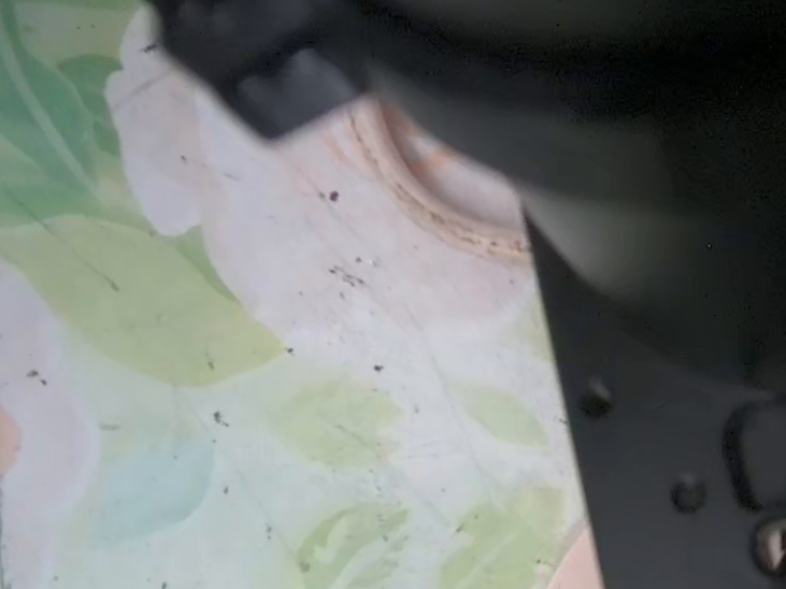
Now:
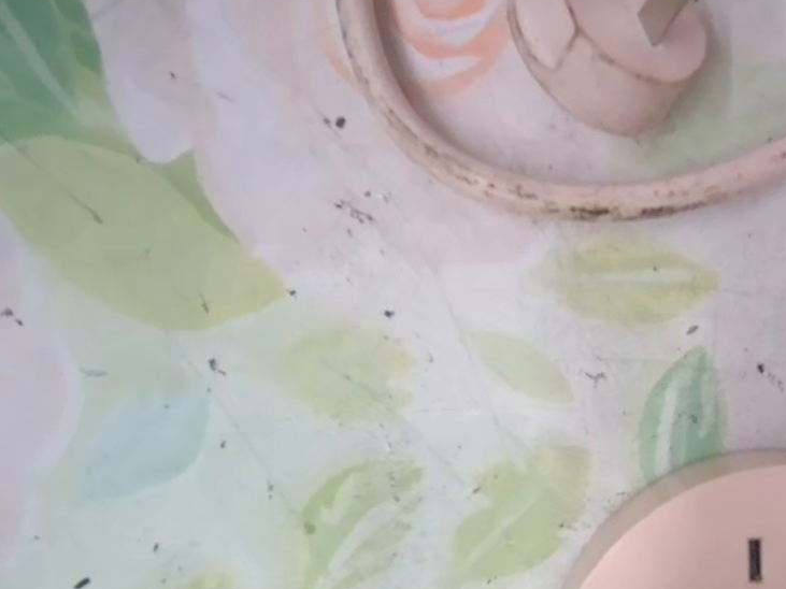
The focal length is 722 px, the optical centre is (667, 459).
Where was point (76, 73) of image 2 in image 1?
[98, 158]
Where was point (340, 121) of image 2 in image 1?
[334, 196]
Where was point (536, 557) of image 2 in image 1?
out of view
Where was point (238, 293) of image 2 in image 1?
[240, 352]
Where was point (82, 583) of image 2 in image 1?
out of view
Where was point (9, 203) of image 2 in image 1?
[36, 275]
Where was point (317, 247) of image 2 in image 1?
[313, 309]
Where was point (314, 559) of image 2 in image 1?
out of view
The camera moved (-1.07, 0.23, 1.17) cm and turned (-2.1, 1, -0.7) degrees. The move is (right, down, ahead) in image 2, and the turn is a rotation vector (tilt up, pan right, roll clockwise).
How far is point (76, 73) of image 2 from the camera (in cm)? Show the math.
In image 1: (98, 158)
Lens distortion: small, but non-square pixels can throw off triangulation
Depth by eye ≈ 14.7 cm
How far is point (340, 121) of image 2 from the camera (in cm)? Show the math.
In image 1: (334, 196)
Lens distortion: small, but non-square pixels can throw off triangulation
Depth by eye ≈ 15.2 cm
